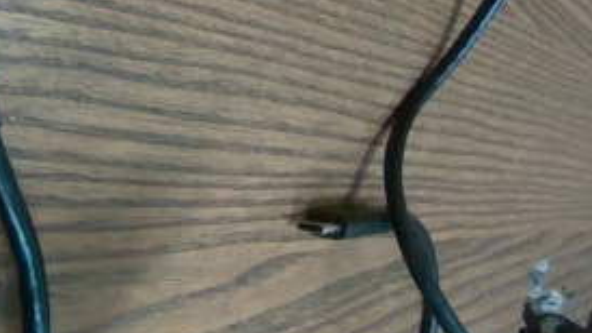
Prompt: Is the spot at (396, 100) less than 8 centimeters from the camera? (yes/no)
Response: no

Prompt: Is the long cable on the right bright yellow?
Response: No, it's black.

Prompt: Camera distance of the spot at (178, 42)? In cm, please.
Response: about 13.0 centimeters

Prompt: Which one is closer to the lens, the spot at (556, 251) or the small plug near (340, 223), in this image?
Response: the small plug near (340, 223)

Prompt: The spot at (402, 187): less than 40 centimeters from camera? (yes/no)
Response: yes

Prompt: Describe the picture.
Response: Dark cables, one with a small metal-tipped connector, lie on a brown wood-grain surface, with a blurry dark and silvery object at the lower right.

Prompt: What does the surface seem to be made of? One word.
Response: Wood

